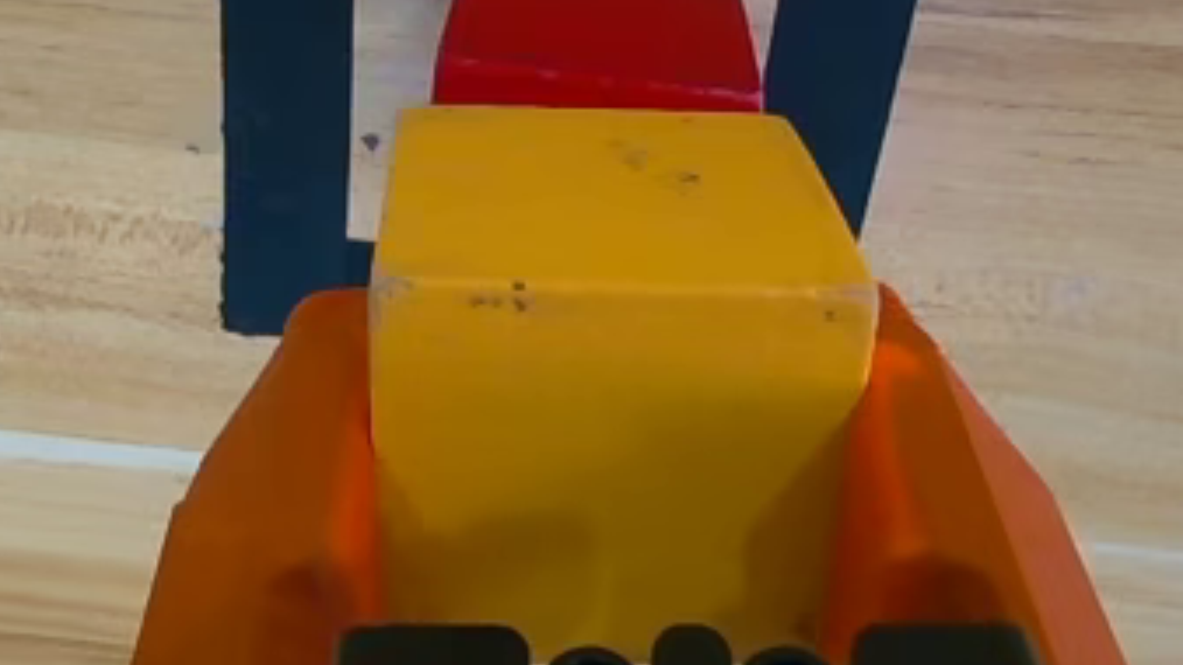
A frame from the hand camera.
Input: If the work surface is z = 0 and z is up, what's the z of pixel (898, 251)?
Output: approx. 0.000 m
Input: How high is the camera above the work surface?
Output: approx. 0.194 m
